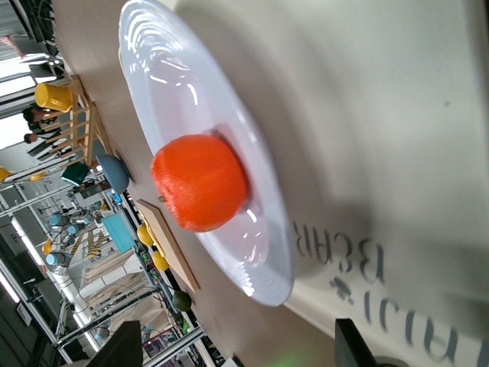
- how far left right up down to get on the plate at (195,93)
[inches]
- left 1.5 in; up 5.2 in
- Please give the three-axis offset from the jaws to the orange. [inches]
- left 1.1 in; up 2.7 in; forward 2.5 in
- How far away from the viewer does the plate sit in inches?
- 9.8 in
